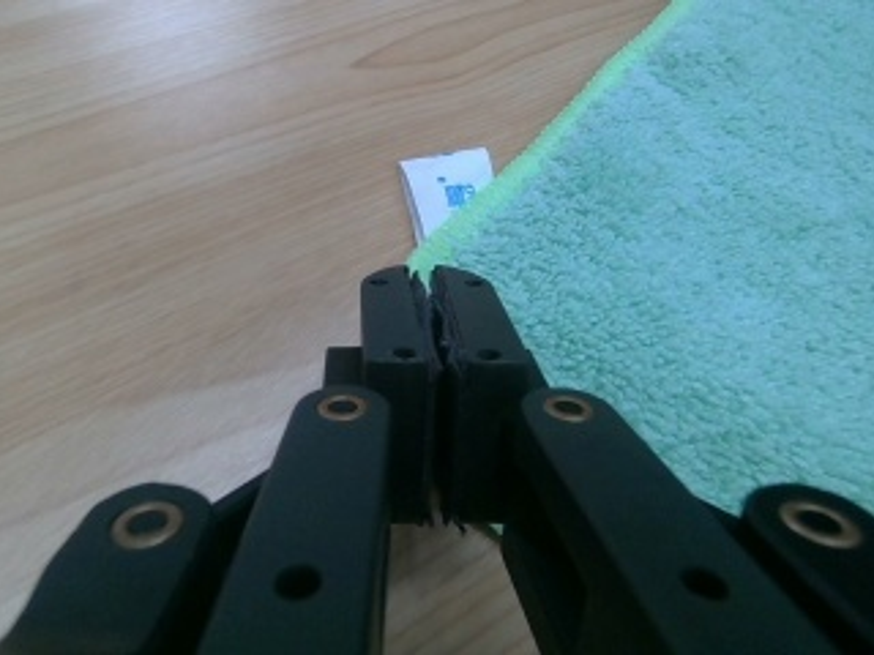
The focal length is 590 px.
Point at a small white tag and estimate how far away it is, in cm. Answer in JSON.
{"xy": [443, 178], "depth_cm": 13.3}
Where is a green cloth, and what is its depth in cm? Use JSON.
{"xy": [714, 236], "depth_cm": 12.3}
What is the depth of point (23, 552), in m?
0.090
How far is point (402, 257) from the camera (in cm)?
12.1
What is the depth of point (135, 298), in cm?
11.1
